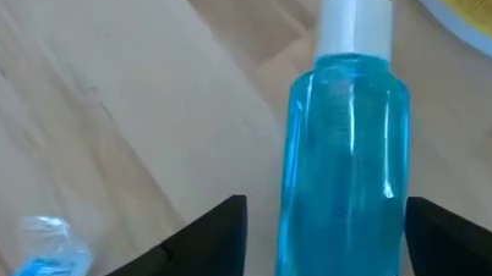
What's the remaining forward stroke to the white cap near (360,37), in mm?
14
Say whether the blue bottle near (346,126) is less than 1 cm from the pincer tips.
nope
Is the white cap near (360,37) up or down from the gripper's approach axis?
up
